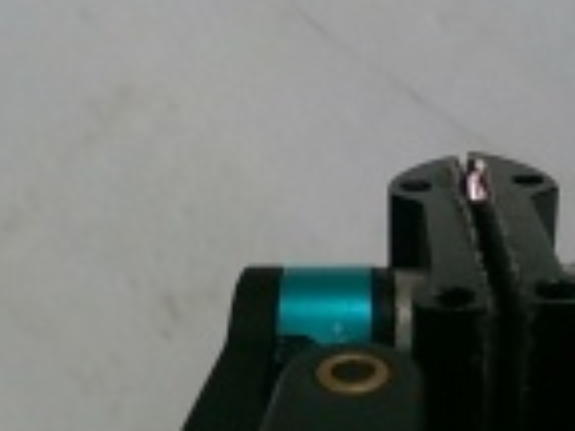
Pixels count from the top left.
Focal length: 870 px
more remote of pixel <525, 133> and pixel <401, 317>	pixel <525, 133>
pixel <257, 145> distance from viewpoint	25.7 centimetres
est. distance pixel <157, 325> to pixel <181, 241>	2.5 centimetres
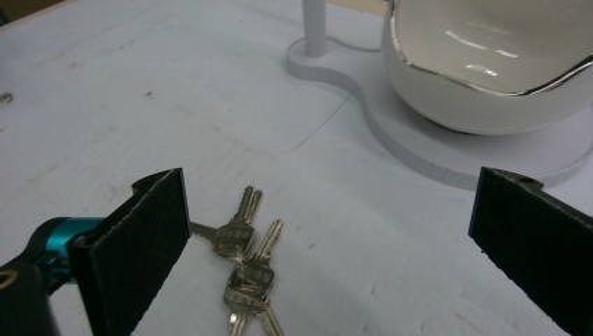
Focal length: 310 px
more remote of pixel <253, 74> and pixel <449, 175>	pixel <253, 74>
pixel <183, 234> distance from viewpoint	9.0 centimetres
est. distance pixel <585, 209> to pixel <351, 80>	18.5 centimetres
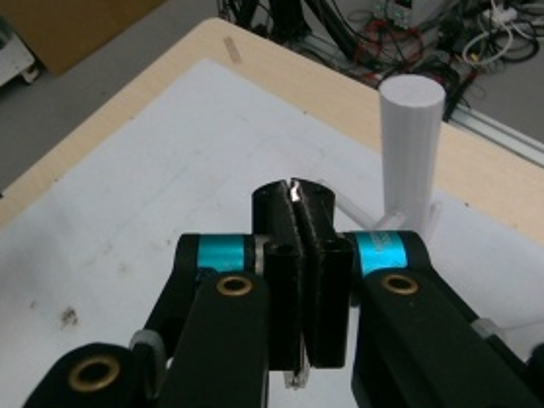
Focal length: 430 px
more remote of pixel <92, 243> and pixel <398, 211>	pixel <92, 243>
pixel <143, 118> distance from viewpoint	55.6 centimetres
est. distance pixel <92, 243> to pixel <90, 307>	7.8 centimetres
